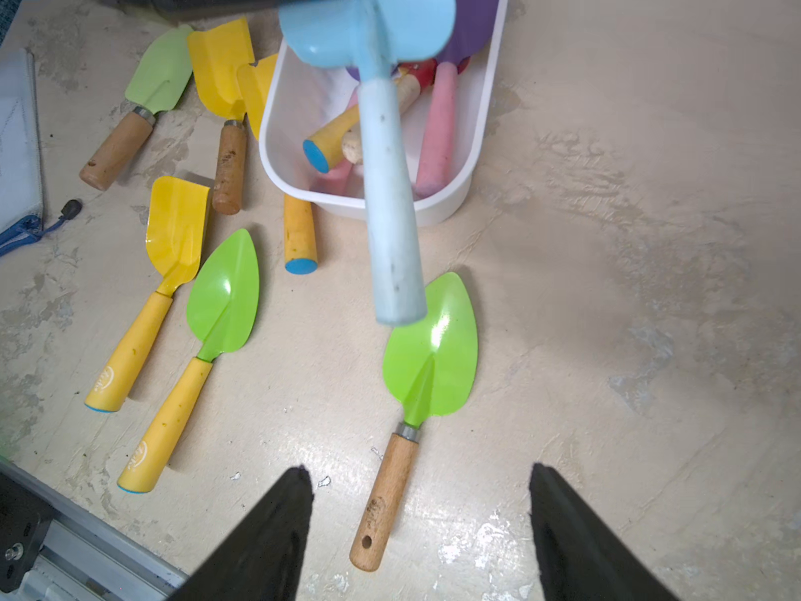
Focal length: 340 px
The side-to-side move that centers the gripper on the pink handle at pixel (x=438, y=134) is 1.4 centimetres to the right.
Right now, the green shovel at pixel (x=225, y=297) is 27.9 centimetres from the gripper tips.
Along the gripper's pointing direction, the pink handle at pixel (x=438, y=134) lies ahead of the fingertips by 22.5 centimetres.
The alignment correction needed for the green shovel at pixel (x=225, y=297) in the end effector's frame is 17.7 centimetres to the left and 4.9 centimetres down.
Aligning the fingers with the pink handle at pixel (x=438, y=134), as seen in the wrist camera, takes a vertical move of 7.6 centimetres up.
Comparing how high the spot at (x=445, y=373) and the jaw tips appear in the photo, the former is higher.
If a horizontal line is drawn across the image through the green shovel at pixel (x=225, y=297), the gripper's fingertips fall below it.
